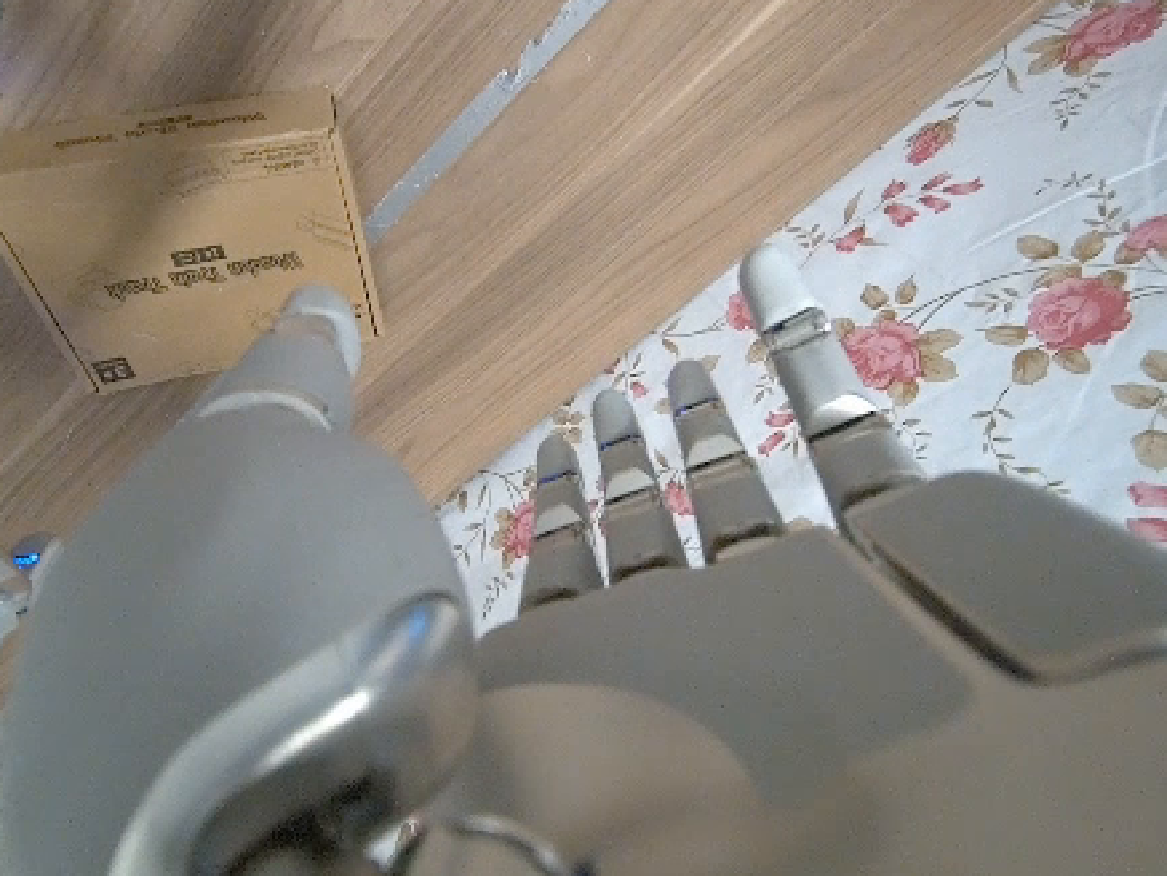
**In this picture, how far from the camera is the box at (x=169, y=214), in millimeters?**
352 millimeters

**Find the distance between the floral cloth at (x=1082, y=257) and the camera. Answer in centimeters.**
37.5 centimeters

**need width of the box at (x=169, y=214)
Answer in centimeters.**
20.2 centimeters

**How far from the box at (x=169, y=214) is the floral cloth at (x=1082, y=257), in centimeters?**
56.5 centimeters

